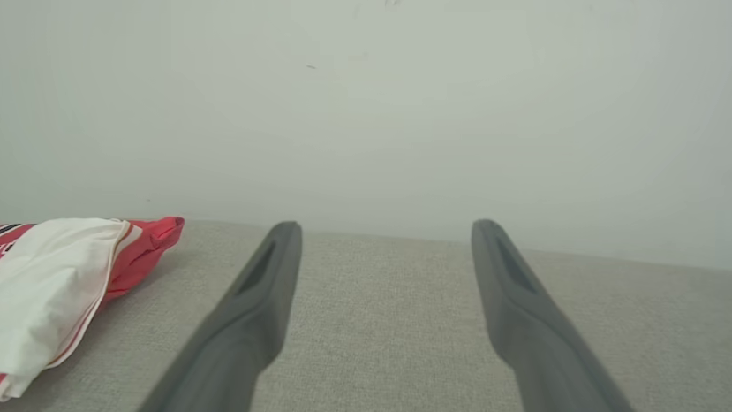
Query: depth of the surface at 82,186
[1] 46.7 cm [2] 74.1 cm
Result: [2] 74.1 cm
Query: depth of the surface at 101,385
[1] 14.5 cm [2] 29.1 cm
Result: [2] 29.1 cm
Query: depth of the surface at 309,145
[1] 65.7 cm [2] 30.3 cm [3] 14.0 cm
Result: [1] 65.7 cm
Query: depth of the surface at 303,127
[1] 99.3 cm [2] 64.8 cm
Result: [2] 64.8 cm
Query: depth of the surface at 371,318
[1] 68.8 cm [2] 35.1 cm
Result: [2] 35.1 cm
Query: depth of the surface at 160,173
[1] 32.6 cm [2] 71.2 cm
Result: [2] 71.2 cm
